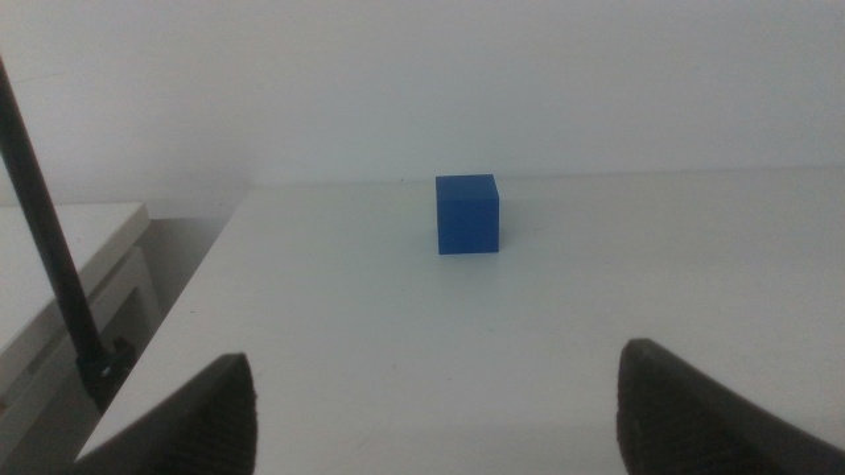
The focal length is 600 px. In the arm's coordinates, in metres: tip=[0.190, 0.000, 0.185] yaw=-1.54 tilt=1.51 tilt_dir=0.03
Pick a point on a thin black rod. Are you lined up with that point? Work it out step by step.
Thin black rod: at (16, 147)
Going straight down, the gripper lands: below the image
Gap right in the image ≈ -0.288 m
Gap up in the image ≈ 0.315 m
Image right, in the arm's axes = (cos(yaw), sin(yaw)) = (cos(-1.54), sin(-1.54)) = (0.031, -1.000)
Image up, in the arm's axes = (-sin(yaw), cos(yaw)) = (1.000, 0.031)
Move = gap right × image right + gap up × image up = -0.288 × (0.031, -1.000) + 0.315 × (1.000, 0.031) = (0.306, 0.298) m
Goal = tip + move = (0.190, 0.000) + (0.306, 0.298) = (0.496, 0.298) m
Length of the move = √(0.306² + 0.298²) = 0.427 m
Lined up (within 0.02 m)? 0.427 ≥ 0.02, so no
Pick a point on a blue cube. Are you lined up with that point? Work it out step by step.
Blue cube: at (468, 193)
Going straight down, the gripper lands: below the image
Gap right in the image ≈ 0.031 m
Gap up in the image ≈ 0.364 m
Image right, in the arm's axes = (cos(yaw), sin(yaw)) = (cos(-1.54), sin(-1.54)) = (0.031, -1.000)
Image up, in the arm's axes = (-sin(yaw), cos(yaw)) = (1.000, 0.031)
Move = gap right × image right + gap up × image up = 0.031 × (0.031, -1.000) + 0.364 × (1.000, 0.031) = (0.365, -0.020) m
Goal = tip + move = (0.190, 0.000) + (0.365, -0.020) = (0.555, -0.020) m
Length of the move = √(0.365² + (-0.020)²) = 0.366 m
Lined up (within 0.02 m)? 0.366 ≥ 0.02, so no
